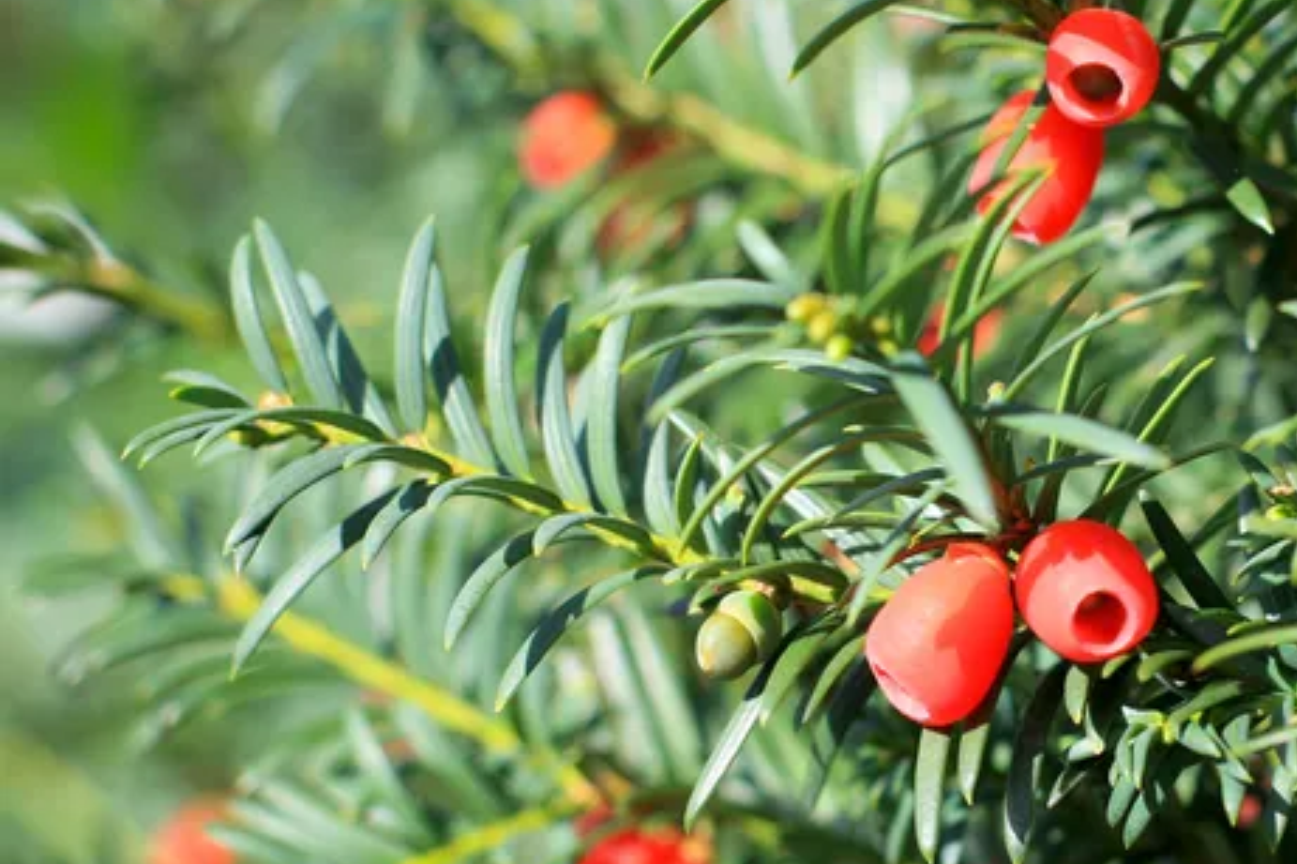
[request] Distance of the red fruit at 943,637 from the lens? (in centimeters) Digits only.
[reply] 15.3
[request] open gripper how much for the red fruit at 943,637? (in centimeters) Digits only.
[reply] 0.9
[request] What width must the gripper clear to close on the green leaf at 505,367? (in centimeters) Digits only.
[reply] 0.2
